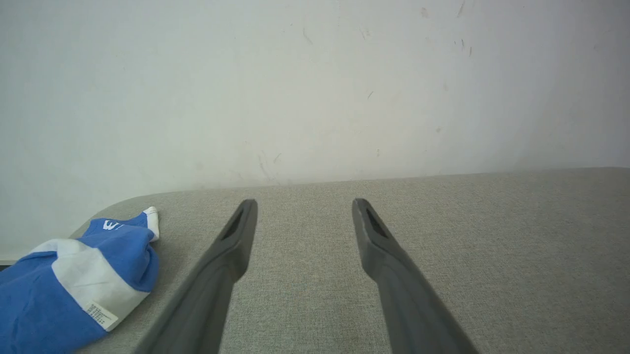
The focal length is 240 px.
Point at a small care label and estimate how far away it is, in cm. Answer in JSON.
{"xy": [99, 313], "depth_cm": 19.8}
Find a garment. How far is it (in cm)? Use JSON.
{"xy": [75, 285], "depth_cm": 19.9}
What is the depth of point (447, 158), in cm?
56.5
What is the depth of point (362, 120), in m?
0.50
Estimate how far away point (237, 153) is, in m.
0.53
